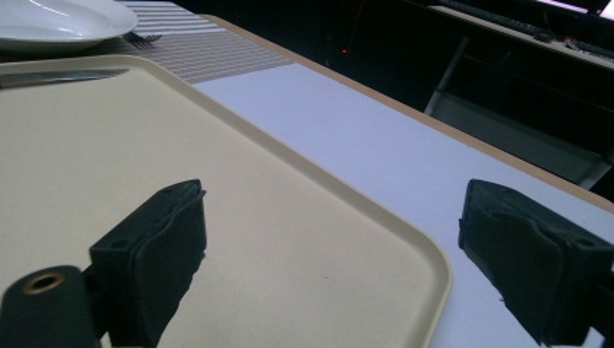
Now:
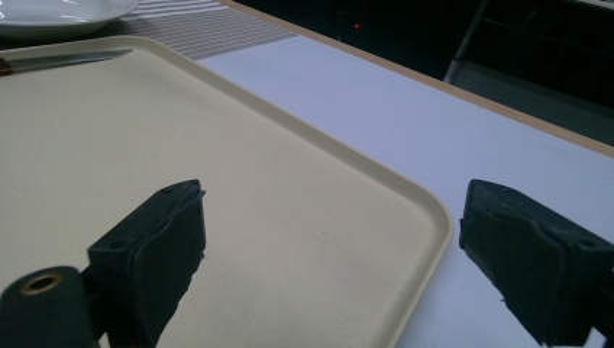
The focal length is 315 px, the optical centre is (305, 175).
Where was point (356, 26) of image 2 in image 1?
[344, 52]
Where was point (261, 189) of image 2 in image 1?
[262, 227]
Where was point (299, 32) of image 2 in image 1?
[294, 59]
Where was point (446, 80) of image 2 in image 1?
[427, 111]
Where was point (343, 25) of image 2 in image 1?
[332, 50]
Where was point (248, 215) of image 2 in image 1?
[250, 255]
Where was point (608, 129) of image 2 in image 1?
[574, 166]
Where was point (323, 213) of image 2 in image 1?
[325, 255]
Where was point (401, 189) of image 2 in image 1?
[400, 231]
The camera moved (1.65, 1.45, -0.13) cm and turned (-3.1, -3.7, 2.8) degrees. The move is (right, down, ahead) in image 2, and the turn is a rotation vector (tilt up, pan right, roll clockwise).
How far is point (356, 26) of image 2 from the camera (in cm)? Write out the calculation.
In image 1: (344, 52)
Lens distortion: small
With the camera's turn undone = (344, 52) rotated by (3.1, 3.7, -2.8) degrees = (359, 28)
Shift in x = 359 - 356 = 3 px, too small to triangulate
Depth by eye ≈ 174.4 cm
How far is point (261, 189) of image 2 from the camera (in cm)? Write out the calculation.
In image 1: (262, 227)
Lens distortion: small
With the camera's turn undone = (262, 227) rotated by (3.1, 3.7, -2.8) degrees = (285, 211)
Shift in x = 285 - 261 = 24 px
Pixels from centre = 285 - 305 = -20 px
Depth = (focal length · move right - pixels from centre · move ahead) / shift = (315 · 1.65 - (-20) · (-0.13)) / 24 = (519.75 - 2.6) / 24 = 517.15 / 24 = 21.5 cm
